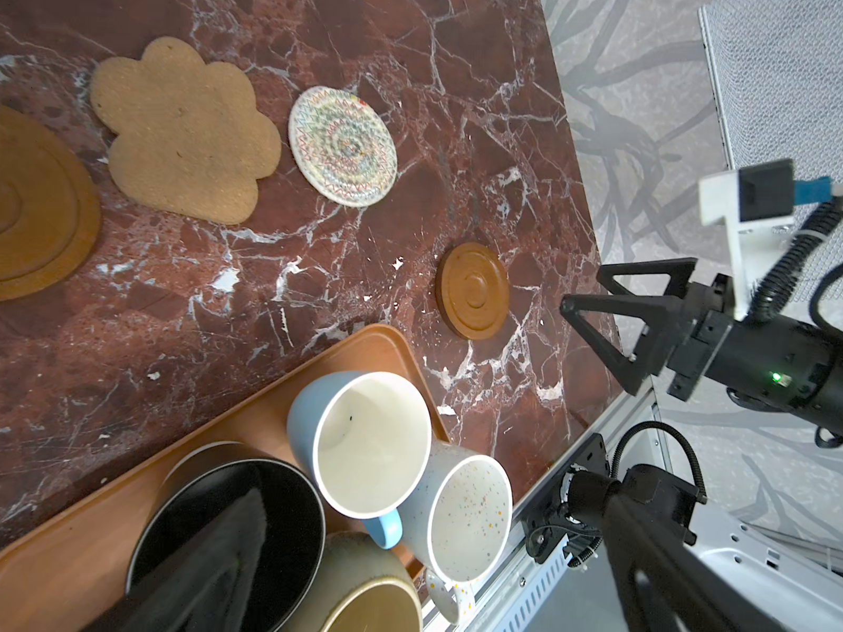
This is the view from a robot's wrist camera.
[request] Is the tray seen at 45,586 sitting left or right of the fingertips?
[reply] Left.
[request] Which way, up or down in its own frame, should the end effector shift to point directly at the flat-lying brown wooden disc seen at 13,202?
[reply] Up.
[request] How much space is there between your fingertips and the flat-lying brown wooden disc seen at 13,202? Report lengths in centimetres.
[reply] 29.1 cm.
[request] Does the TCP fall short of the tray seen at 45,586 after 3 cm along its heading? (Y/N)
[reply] Y.
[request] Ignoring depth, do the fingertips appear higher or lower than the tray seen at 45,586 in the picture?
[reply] Higher.
